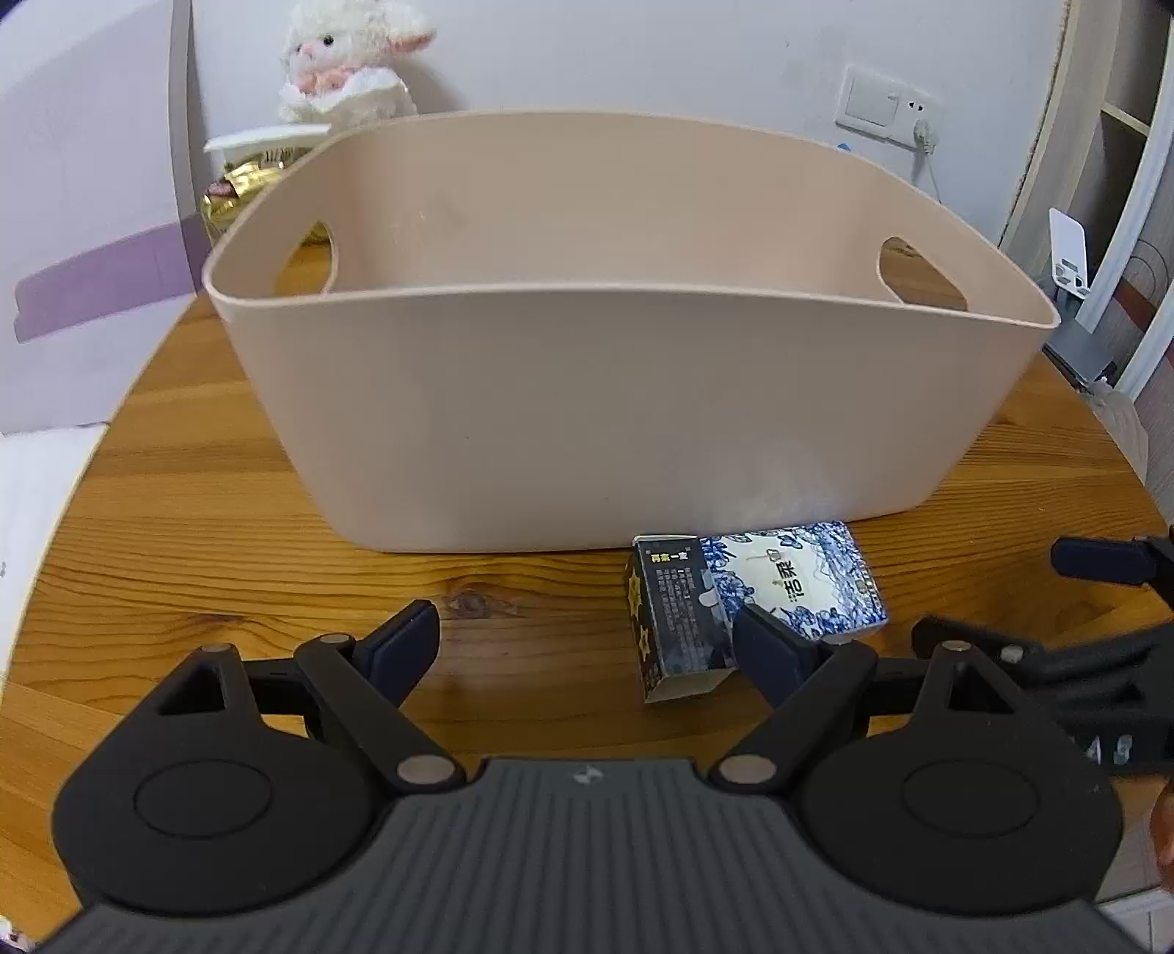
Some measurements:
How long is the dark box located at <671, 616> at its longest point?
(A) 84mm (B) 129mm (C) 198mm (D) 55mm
D
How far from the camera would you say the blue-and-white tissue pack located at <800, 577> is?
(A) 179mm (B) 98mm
A
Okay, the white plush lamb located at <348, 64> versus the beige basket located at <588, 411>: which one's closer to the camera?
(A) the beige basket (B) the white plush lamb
A
